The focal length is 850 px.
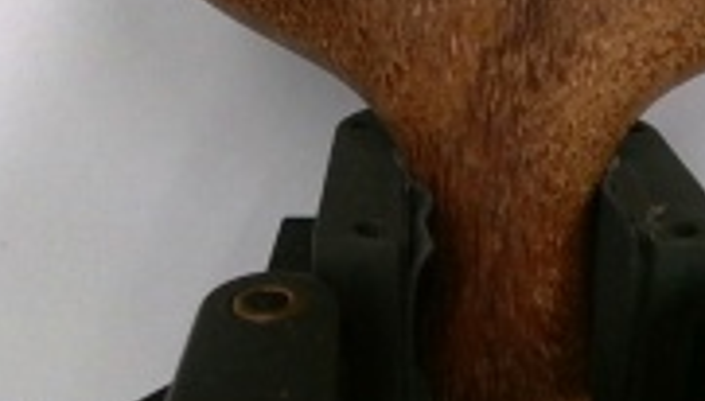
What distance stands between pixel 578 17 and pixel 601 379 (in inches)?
1.34

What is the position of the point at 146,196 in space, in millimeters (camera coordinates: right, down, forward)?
(-28, -1, 119)

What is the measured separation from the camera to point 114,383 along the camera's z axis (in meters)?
0.123

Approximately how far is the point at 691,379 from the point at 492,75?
0.104 ft

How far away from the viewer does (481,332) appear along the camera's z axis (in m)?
0.079

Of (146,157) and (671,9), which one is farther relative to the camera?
(146,157)

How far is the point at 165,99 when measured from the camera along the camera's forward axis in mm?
117

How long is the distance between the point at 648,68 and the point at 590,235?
17 mm

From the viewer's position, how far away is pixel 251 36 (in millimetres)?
115

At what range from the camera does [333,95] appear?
11.4 cm

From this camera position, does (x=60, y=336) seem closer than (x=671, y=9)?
No

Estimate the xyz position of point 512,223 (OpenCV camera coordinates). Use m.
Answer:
(0.015, 0.002, 0.076)

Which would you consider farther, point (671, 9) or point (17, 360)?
point (17, 360)

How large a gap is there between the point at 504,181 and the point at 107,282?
0.222 feet

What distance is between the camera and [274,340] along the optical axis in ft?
0.223

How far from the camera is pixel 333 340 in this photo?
0.223 ft

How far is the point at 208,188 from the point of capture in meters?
0.118

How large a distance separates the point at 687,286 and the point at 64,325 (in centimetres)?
8.7

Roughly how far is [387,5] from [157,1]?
5.4 cm

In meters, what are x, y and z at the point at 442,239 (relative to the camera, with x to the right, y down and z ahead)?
(0.009, 0.004, 0.079)

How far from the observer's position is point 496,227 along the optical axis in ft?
0.249
